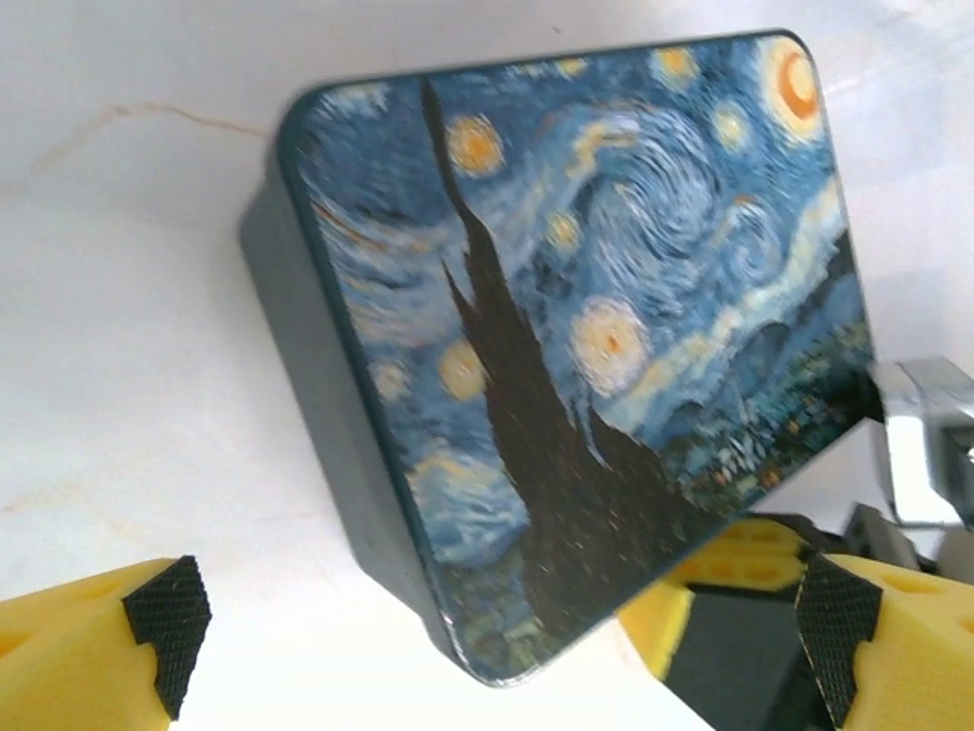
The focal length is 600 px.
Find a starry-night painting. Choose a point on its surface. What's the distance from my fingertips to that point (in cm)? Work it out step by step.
Where the fingertips would meet: at (497, 587), depth ≈ 9.4 cm
Starry-night painting: at (589, 252), depth ≈ 13.9 cm
Ahead = object depth − fingertip depth = 13.9 − 9.4 = 4.5 cm
Right of the fingertips ≈ 2.2 cm
Down from the fingertips ≈ -6.1 cm
Straight-line distance = √(ahead² + right² + down²) = √(4.5² + 2.2² + (-6.1)²) = 7.9 cm
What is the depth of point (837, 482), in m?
0.32
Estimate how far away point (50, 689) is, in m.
0.06
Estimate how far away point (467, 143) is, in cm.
12.4
